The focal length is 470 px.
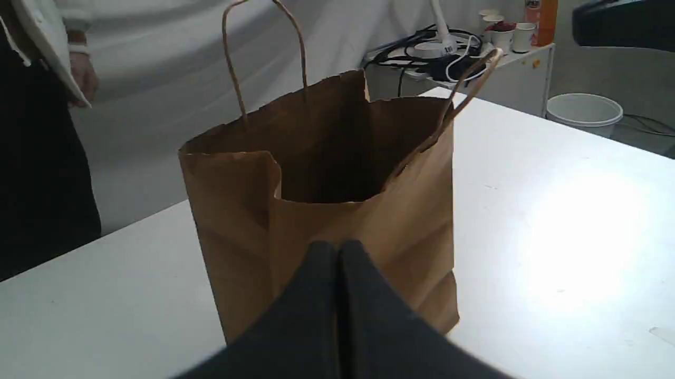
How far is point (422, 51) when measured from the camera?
159.6 cm

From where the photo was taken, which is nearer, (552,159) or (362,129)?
(362,129)

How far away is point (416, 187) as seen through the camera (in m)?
0.35

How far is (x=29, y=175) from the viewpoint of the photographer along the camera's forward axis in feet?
2.49

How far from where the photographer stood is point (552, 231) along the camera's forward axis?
0.63 m

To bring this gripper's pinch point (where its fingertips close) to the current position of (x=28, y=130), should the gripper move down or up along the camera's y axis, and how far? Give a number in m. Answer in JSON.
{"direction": "up", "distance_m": 0.079}

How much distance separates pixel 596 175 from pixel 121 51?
1029mm

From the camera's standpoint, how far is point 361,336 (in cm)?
7.4

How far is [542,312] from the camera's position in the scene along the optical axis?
1.717 ft

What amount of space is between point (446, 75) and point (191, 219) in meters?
1.01

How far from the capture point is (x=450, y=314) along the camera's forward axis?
0.51m

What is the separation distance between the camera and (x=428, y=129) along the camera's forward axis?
0.41 meters

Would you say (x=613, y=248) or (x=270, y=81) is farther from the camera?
(x=270, y=81)

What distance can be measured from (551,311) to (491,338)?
0.257 feet

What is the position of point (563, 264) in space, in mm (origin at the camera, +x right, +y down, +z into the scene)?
(282, 125, 581)

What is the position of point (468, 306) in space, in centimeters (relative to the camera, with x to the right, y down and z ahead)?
(15.5, 16.4, 54.1)

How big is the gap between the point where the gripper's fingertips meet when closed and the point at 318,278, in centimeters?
2.8

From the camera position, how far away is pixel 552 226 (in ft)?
2.11

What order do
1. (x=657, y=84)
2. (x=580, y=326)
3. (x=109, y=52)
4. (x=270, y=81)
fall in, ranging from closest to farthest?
(x=580, y=326) → (x=109, y=52) → (x=270, y=81) → (x=657, y=84)

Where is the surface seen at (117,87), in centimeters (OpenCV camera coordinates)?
(-52.3, -18.2, 116.9)

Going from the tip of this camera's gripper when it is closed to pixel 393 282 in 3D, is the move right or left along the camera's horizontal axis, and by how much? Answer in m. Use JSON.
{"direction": "right", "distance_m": 0.051}

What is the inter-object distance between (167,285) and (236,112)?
852 millimetres

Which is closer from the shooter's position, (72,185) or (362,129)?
(362,129)

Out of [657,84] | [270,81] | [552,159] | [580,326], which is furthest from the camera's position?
[657,84]

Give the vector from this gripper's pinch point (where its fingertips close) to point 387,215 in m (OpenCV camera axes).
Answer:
(0.037, 0.008, 0.215)

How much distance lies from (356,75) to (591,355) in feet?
1.19

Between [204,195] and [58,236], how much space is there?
0.59 meters
